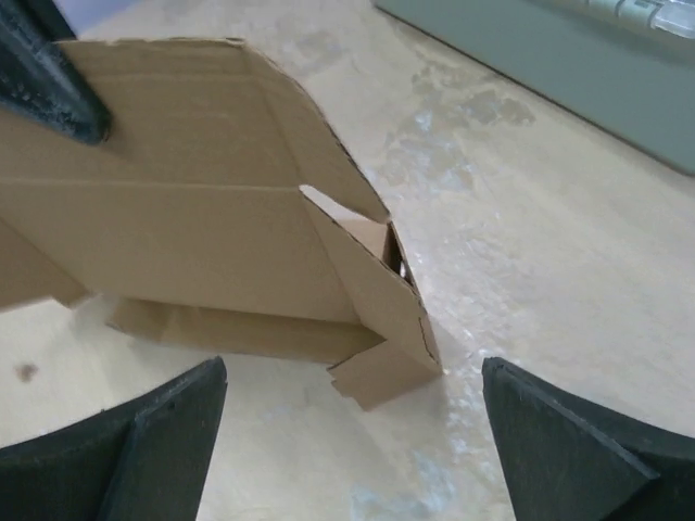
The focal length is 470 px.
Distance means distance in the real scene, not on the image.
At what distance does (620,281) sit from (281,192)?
0.757 ft

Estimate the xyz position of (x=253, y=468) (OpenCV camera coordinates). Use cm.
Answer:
(-5.4, 12.0, 27.1)

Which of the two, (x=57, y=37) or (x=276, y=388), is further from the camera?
(x=276, y=388)

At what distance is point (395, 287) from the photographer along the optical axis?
16.1 centimetres

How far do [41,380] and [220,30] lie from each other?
44.6 cm

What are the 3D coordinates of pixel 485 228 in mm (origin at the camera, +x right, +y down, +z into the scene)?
(97, -22, 327)

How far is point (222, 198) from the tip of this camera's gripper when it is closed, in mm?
69

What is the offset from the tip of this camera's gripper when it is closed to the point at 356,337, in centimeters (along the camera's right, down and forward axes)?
(0.4, 2.1, 15.2)

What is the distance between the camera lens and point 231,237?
0.605ft

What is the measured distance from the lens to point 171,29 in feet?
2.028

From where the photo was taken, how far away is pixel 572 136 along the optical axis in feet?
1.166

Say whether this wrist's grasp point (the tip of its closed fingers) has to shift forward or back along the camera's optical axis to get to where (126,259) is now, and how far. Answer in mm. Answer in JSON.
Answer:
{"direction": "forward", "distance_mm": 80}

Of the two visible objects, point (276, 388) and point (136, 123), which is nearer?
point (136, 123)

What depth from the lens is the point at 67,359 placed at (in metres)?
0.348

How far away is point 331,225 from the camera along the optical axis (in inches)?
6.02

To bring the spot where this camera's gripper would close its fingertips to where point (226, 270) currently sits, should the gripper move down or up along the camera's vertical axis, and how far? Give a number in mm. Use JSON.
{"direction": "up", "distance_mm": 24}

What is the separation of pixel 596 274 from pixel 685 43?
0.132 m

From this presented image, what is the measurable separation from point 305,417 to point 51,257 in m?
0.165

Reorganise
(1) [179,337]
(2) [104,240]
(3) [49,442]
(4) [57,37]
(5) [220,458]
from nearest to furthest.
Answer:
1. (3) [49,442]
2. (4) [57,37]
3. (2) [104,240]
4. (5) [220,458]
5. (1) [179,337]

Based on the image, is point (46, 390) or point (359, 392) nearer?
point (359, 392)

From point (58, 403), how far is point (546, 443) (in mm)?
342

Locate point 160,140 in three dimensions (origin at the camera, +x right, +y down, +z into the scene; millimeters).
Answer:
(-59, -38, 149)

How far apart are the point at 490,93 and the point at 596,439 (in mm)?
382

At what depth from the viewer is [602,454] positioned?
0.072 m

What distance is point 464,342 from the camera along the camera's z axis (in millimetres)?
283

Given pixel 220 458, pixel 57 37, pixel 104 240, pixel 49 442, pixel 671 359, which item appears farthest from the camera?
pixel 220 458

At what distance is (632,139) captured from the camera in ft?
1.078
